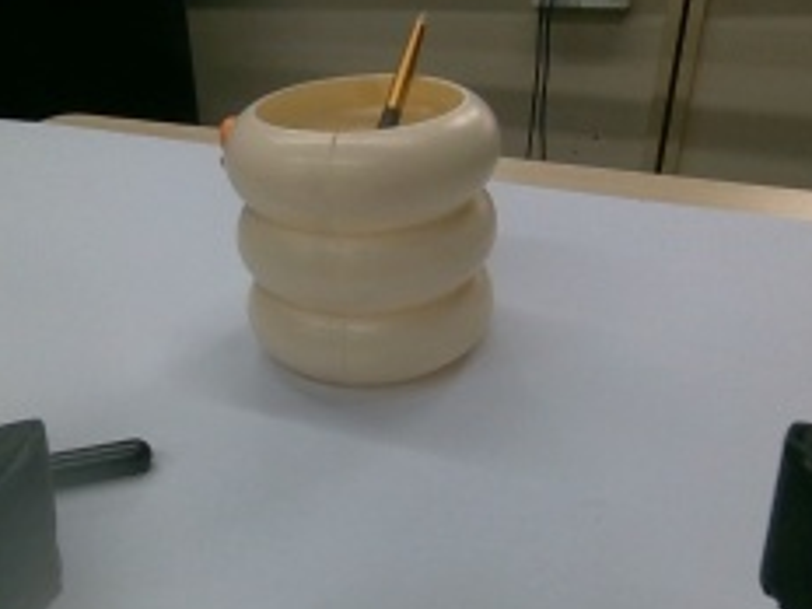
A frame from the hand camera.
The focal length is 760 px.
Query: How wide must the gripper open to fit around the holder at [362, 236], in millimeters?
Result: roughly 95 millimeters
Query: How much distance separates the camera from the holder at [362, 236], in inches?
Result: Around 10 inches.
